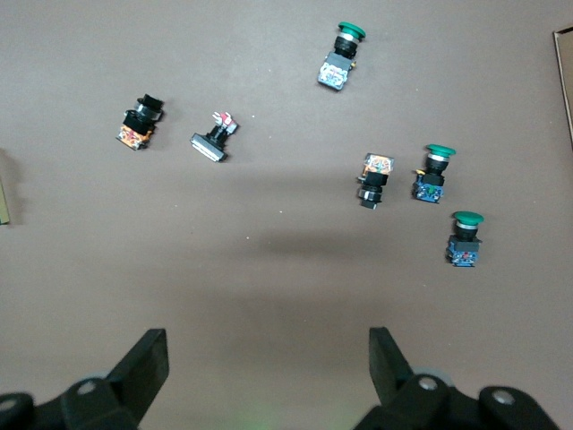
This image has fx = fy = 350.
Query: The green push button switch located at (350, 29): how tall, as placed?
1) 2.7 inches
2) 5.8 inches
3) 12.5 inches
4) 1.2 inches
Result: 4
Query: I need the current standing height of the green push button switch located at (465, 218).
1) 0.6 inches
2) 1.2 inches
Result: 2
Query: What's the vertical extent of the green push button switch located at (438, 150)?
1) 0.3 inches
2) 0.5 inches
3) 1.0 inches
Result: 3
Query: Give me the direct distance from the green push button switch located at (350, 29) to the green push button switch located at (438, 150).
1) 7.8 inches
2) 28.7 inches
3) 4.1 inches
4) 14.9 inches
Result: 1
